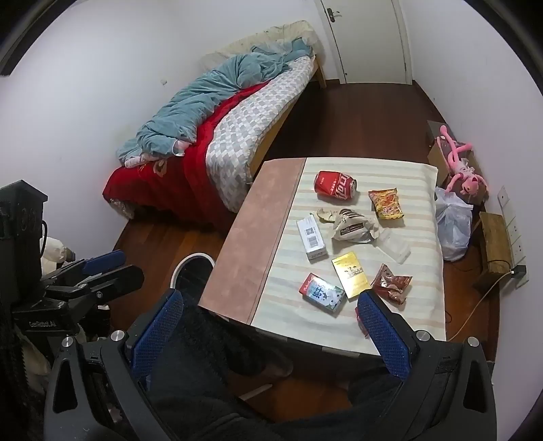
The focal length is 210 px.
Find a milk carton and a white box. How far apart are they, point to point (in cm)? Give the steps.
Milk carton: at (321, 292), depth ≈ 39.3 cm
White box: at (311, 239), depth ≈ 46.7 cm
Difference across the image ≈ 10.2 cm
Depth difference = 46.7 - 39.3 = 7.4 cm
Straight-line distance = sqrt(difference across the image^2 + depth difference^2) = sqrt(10.2^2 + 7.4^2) = 12.6 cm
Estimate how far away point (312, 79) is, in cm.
202.9
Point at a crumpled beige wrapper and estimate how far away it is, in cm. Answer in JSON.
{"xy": [349, 226], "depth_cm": 44.0}
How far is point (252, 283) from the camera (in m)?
0.495
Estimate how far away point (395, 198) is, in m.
0.451
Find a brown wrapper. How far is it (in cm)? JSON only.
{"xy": [390, 283], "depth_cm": 35.5}
